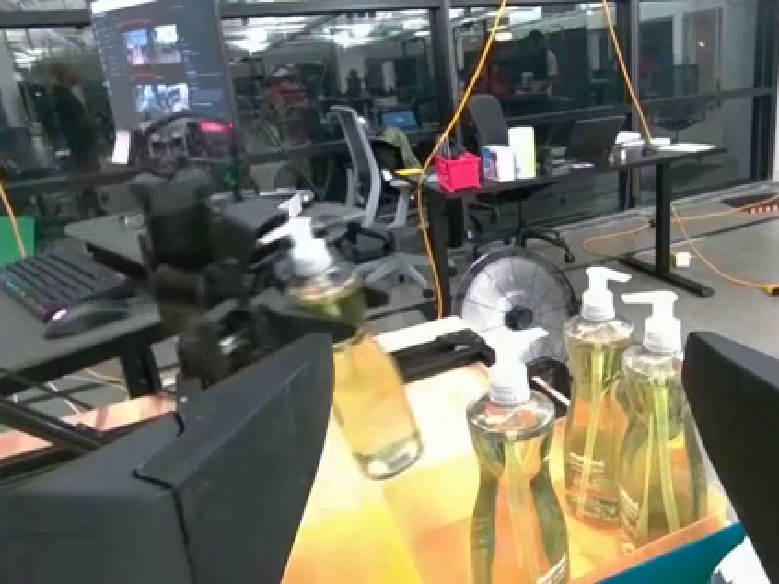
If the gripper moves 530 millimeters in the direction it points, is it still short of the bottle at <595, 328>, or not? Nope
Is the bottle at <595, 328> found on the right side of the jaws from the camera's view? Yep
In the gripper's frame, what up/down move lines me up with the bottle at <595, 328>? Down: 195 millimeters
